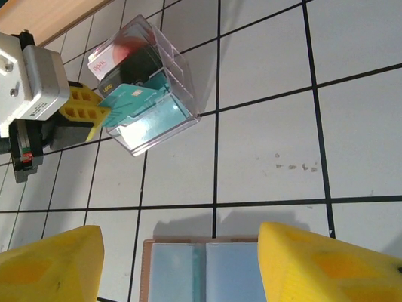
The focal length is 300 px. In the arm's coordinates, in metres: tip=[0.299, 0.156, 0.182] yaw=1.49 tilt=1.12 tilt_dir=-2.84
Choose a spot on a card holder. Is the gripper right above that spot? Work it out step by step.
Card holder: at (233, 278)
Going straight down, the gripper lands at: (326, 273)
Gap right in the picture ≈ -0.071 m
Gap up in the picture ≈ 0.000 m
Picture right, in the arm's axes = (cos(yaw), sin(yaw)) = (cos(1.49), sin(1.49)) = (0.081, 0.997)
Picture up, in the arm's axes = (-sin(yaw), cos(yaw)) = (-0.997, 0.081)
Move = gap right · picture right + gap up · picture up = -0.071 · (0.081, 0.997) + 0.000 · (-0.997, 0.081) = (-0.006, -0.071) m
Goal = tip + move = (0.299, 0.156) + (-0.006, -0.071) = (0.293, 0.085) m
Distance to move = √((-0.006)² + (-0.071)²) = 0.071 m
Lined up (within 0.02 m)? 0.071 ≥ 0.02, so no
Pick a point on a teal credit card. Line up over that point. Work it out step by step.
Teal credit card: at (131, 95)
Going straight down, the gripper lands at: (326, 273)
Gap right in the picture ≈ -0.130 m
Gap up in the picture ≈ 0.172 m
Picture right, in the arm's axes = (cos(yaw), sin(yaw)) = (cos(1.49), sin(1.49)) = (0.081, 0.997)
Picture up, in the arm's axes = (-sin(yaw), cos(yaw)) = (-0.997, 0.081)
Move = gap right · picture right + gap up · picture up = -0.130 · (0.081, 0.997) + 0.172 · (-0.997, 0.081) = (-0.182, -0.116) m
Goal = tip + move = (0.299, 0.156) + (-0.182, -0.116) = (0.117, 0.040) m
Distance to move = √((-0.182)² + (-0.116)²) = 0.216 m
Lined up before moving (within 0.02 m)? 0.216 ≥ 0.02, so no
